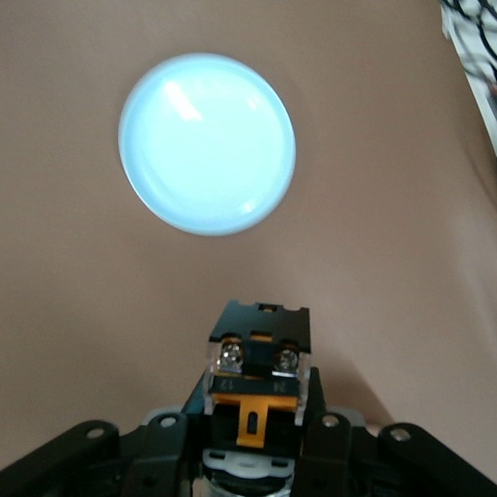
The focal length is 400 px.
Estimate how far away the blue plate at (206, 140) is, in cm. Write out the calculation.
Physical span ≈ 19.3 cm
Edge pixels: (207, 54), (207, 234)
Apparent span = 234 − 54 = 180 px
Depth = focal length × physical span / apparent span = 400 × 19.3 / 180 = 42.9 cm
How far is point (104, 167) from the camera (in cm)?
43.2
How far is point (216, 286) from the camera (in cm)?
49.0
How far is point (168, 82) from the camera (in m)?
0.422
